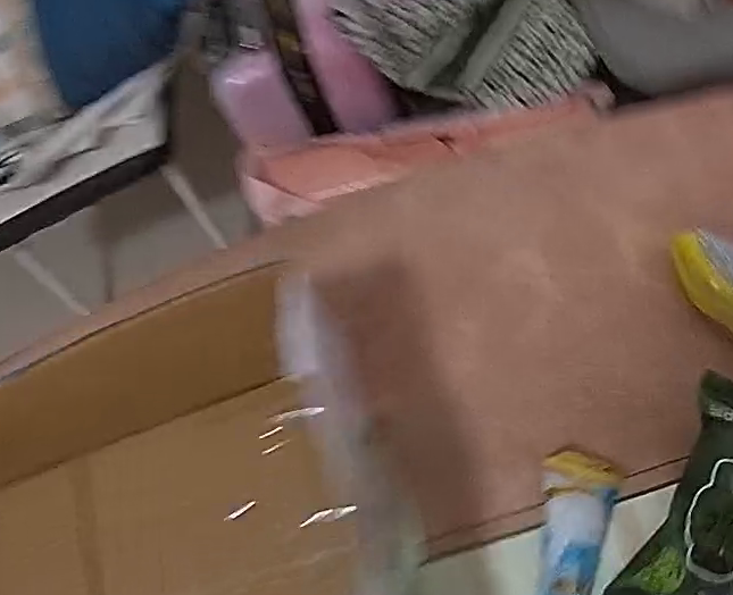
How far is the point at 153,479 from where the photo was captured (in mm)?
402

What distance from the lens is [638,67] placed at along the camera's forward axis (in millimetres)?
817

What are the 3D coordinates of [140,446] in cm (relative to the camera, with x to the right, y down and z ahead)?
(-14.4, 8.6, 41.5)

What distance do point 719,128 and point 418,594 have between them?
344 millimetres

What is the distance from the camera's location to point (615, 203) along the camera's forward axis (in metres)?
0.402

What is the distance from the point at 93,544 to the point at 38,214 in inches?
31.42

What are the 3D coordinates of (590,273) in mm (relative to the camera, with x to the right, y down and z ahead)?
(127, -16, 385)

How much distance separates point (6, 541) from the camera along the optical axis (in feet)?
1.379

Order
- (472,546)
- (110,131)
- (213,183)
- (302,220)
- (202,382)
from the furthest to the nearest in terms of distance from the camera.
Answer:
(213,183)
(110,131)
(302,220)
(202,382)
(472,546)

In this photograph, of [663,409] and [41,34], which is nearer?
[663,409]

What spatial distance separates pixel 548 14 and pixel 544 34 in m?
0.038

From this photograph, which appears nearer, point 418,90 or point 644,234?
point 644,234

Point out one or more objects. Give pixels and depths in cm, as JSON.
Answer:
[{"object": "cardboard box", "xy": [138, 547], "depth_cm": 38.6}]

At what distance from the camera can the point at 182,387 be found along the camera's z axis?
15.03 inches

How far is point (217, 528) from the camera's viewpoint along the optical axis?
37.6 centimetres

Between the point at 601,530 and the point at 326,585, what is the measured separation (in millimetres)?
146

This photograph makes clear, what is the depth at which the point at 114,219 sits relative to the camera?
5.215ft

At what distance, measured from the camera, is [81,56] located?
0.940 metres
